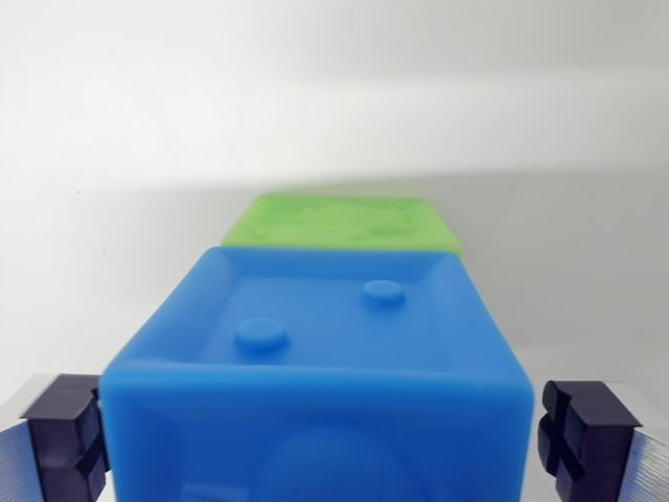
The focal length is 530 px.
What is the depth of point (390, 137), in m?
0.155
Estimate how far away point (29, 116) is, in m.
0.154
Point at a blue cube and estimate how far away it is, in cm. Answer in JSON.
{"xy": [296, 375], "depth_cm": 6.7}
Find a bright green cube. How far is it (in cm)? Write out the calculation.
Pixel: (279, 220)
Edges: (239, 219), (446, 227)
Apparent size = sqrt((446 - 239)^2 + (227 - 219)^2) = 207 px
Physical size: about 5.3 cm
Depth = focal length * physical size / apparent size = 530 * 5.3 / 207 = 13.6 cm
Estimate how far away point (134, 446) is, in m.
0.067
